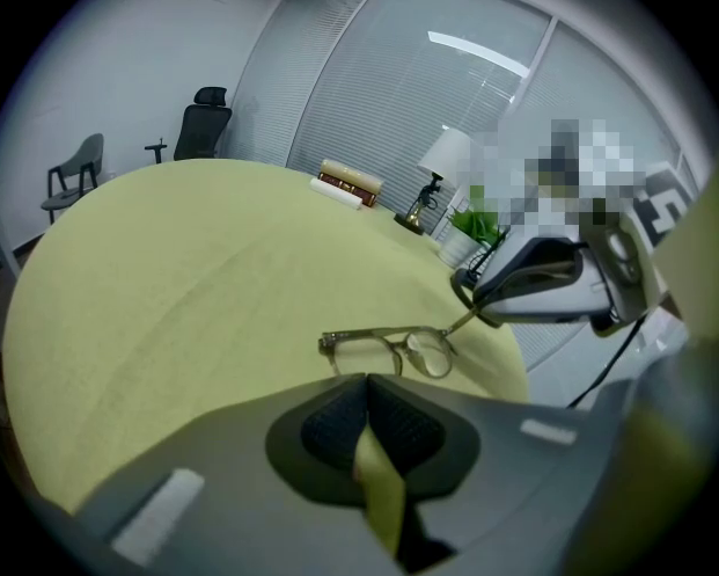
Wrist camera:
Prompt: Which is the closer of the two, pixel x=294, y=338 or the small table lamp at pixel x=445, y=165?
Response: pixel x=294, y=338

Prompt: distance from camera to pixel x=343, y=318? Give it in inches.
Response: 6.1

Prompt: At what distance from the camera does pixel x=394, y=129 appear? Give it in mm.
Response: 686

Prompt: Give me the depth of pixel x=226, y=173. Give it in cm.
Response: 33.2

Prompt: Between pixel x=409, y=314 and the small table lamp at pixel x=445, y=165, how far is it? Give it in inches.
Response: 21.0

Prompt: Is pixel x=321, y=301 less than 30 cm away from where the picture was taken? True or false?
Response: True

